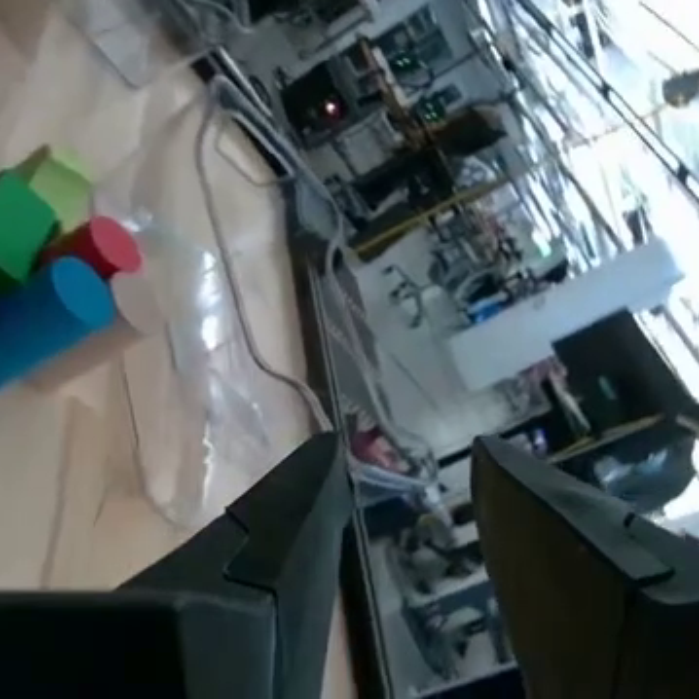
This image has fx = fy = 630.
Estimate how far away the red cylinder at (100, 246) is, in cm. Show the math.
Actual size: about 3.3 cm
Endpoints: (62, 239), (140, 255)
Size in pixels = sqrt((140 - 62)^2 + (255 - 239)^2) = 80 px
Depth = focal length * actual size / size in pixels = 630 * 3.3 / 80 = 26.0 cm
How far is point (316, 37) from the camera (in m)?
4.453
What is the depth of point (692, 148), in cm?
413.5
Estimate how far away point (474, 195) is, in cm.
425.5
